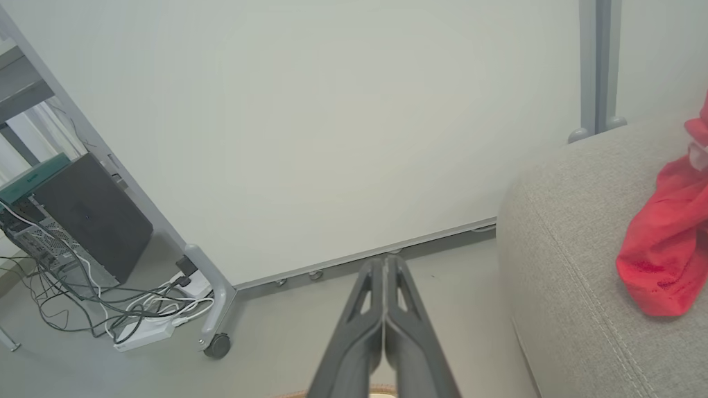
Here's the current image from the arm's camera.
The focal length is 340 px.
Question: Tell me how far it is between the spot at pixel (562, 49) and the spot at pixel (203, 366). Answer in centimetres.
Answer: 106.9 centimeters.

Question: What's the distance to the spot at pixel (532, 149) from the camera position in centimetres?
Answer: 71.5 centimeters.

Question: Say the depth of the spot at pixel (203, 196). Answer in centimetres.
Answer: 82.5 centimeters.

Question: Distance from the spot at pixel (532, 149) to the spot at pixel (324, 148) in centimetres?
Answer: 44.5 centimeters.

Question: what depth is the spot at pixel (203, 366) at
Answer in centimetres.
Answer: 85.3 centimeters.

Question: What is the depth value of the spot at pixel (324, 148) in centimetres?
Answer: 74.5 centimeters.

